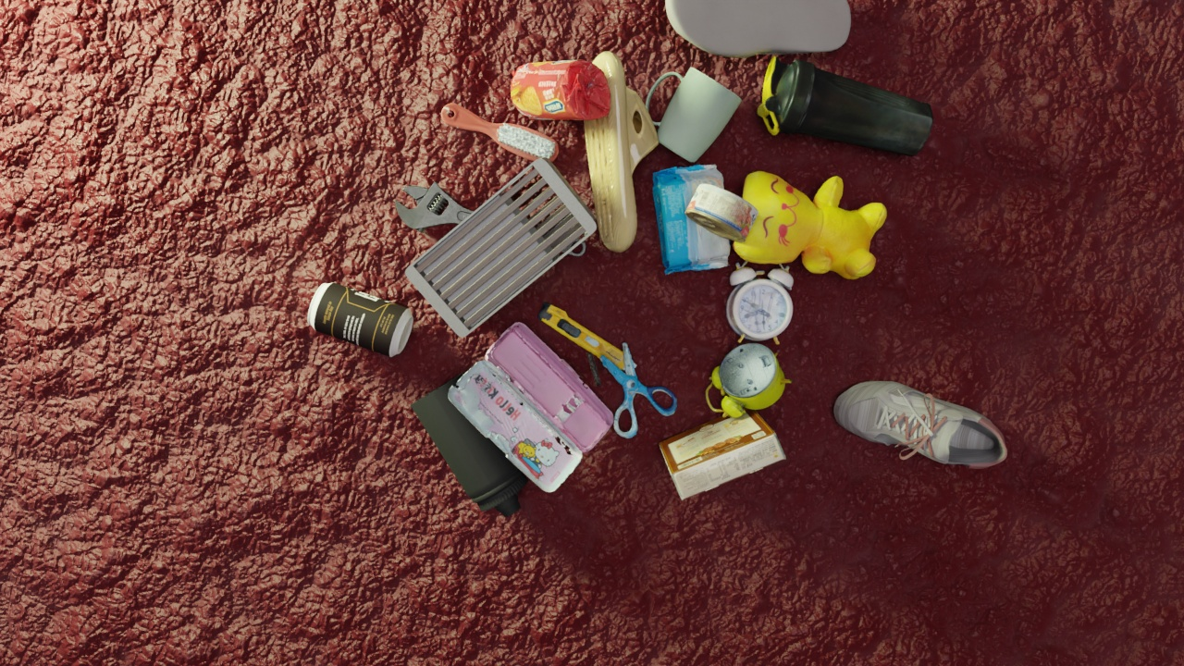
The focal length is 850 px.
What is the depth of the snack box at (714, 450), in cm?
113.9
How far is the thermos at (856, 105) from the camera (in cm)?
113.1
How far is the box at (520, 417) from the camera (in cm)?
116.1
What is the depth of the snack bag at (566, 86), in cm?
110.0
